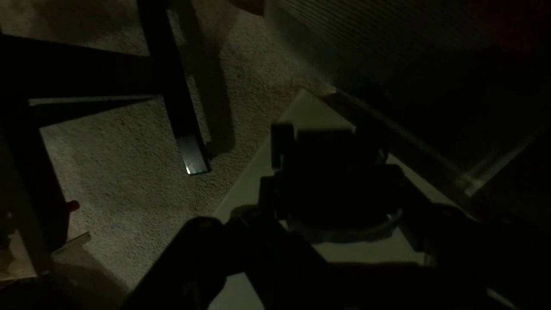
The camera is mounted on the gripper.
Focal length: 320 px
Comparing the point at x=157, y=237 and the point at x=260, y=19, the more distant object is the point at x=157, y=237.
The point at x=394, y=54 has a depth from the camera of 34 centimeters.
Seen from the camera, the point at x=443, y=203 lies at a depth of 28 centimeters.
In this image, the depth of the point at x=338, y=56 is roughly 38 centimeters.
In camera coordinates, the point at x=61, y=164 has a depth of 127 centimeters.
